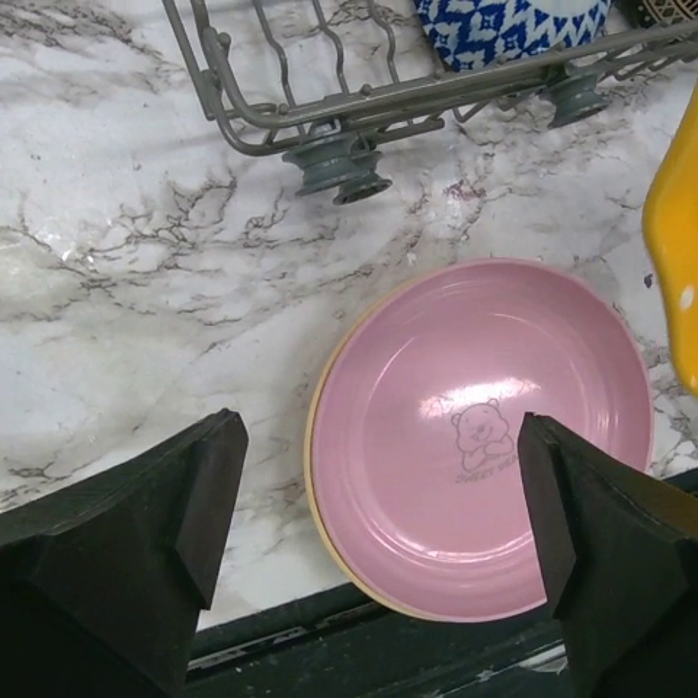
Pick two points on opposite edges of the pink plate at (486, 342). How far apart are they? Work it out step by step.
Actual span ≈ 19.8 cm
Edges: (359, 582), (585, 288)
Span in pixels = √((585 - 359)² + (582 - 288)²) = 371 px
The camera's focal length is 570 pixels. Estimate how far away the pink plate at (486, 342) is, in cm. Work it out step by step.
Depth = focal length × actual span / span in pixels = 570 × 19.8 / 371 = 30.4 cm
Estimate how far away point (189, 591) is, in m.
0.111
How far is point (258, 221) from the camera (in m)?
0.289
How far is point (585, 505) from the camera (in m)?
0.099
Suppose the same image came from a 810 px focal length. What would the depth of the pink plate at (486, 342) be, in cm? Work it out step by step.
Depth = focal length × actual span / span in pixels = 810 × 19.8 / 371 = 43.2 cm
